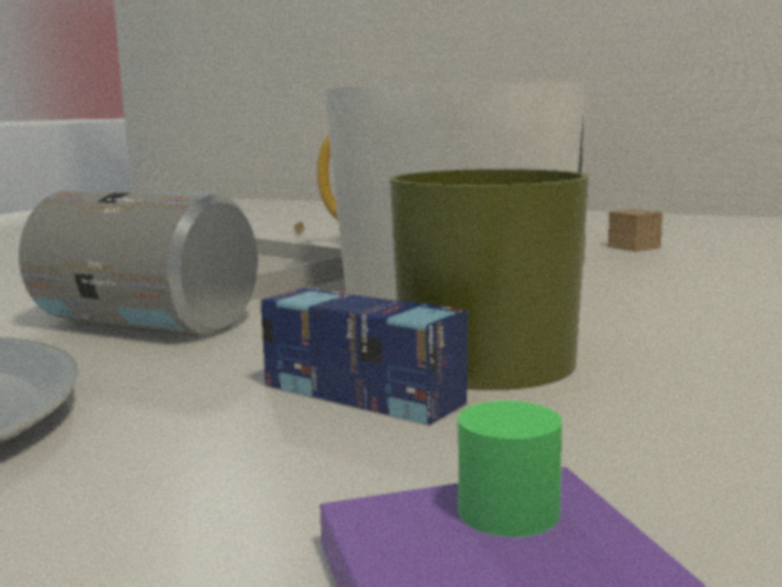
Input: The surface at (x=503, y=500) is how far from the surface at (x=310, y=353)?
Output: 5.9 inches
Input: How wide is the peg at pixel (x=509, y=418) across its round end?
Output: 1.0 inches
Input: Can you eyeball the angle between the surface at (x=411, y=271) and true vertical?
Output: 2°
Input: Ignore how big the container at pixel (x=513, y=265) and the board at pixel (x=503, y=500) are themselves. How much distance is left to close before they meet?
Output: 4.0 inches
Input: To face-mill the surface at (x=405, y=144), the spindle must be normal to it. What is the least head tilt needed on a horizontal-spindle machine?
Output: 4°
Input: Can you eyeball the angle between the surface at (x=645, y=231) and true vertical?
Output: 0°
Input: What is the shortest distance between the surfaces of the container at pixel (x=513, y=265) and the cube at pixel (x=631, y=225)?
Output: 10.7 inches
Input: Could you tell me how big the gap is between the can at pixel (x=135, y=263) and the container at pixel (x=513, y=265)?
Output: 4.0 inches
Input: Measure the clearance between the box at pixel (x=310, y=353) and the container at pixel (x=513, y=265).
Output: 0.5 inches
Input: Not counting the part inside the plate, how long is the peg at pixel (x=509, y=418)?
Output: 1.0 inches
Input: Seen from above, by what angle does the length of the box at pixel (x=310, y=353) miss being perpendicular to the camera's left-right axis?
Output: 54°
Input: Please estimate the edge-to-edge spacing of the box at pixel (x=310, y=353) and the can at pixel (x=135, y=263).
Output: 2.8 inches
